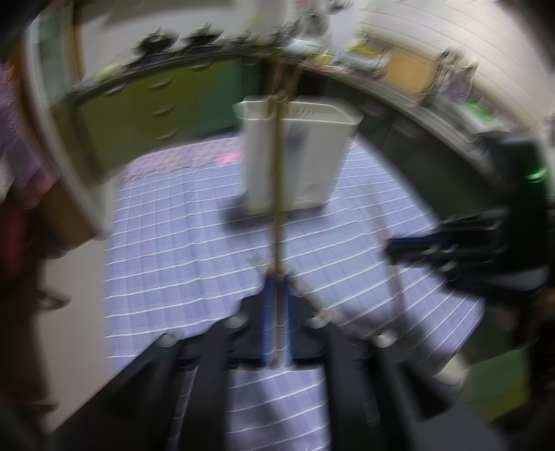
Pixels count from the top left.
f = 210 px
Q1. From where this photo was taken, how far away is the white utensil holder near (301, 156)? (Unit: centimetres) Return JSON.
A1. {"result_cm": 25.5}

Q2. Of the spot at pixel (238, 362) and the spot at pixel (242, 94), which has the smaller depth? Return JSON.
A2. {"result": "spot at pixel (238, 362)"}

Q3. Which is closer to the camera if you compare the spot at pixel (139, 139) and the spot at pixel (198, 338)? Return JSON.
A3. {"result": "spot at pixel (198, 338)"}

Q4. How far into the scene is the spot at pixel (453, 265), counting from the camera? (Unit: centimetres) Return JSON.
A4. {"result_cm": 10.6}

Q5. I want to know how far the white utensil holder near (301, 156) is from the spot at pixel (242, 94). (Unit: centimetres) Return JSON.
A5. {"result_cm": 161.3}

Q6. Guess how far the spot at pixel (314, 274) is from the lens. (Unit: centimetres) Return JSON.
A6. {"result_cm": 27.3}

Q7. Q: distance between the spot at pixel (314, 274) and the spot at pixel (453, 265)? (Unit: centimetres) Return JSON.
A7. {"result_cm": 18.5}

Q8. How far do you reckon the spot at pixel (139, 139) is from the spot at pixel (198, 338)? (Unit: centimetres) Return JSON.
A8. {"result_cm": 174.9}

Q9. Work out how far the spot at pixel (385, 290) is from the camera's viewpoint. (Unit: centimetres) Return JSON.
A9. {"result_cm": 26.5}

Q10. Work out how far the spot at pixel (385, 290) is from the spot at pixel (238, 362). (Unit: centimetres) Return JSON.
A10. {"result_cm": 26.4}

